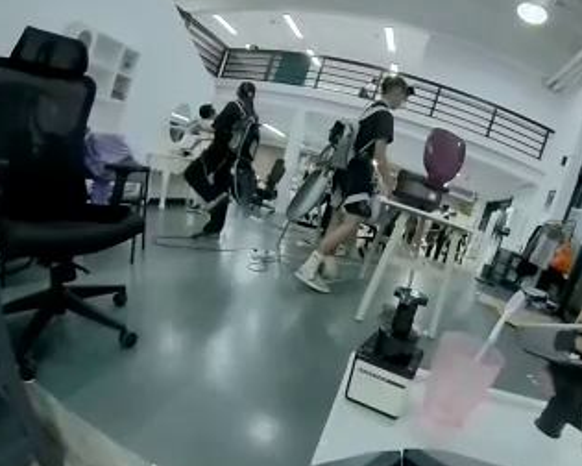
Query: What's the depth of the spot at 146,230 in this frame? In feet, please. Round it.
Result: 10 feet.
Query: What's the depth of the spot at 486,306 in this frame? In feet, please. Round it.
Result: 9 feet.
Query: What's the depth of the spot at 451,110 in this frame? In feet, please. Round it.
Result: 17 feet.
Query: What's the depth of the spot at 204,459 in this frame? In feet, please. Round it.
Result: 2 feet.
Query: What's the depth of the spot at 257,235 in this frame? In feet, please. Round it.
Result: 12 feet.
Query: What's the depth of the spot at 363,187 in this frame? In feet, please. Round it.
Result: 7 feet.
Query: Compute the norm of the vector from the spot at 451,110 to the spot at 363,187. In feet, please. Round it.
Result: 16 feet.
Query: What depth does the camera see the spot at 189,215 at? In feet, please. Round it.
Result: 14 feet.
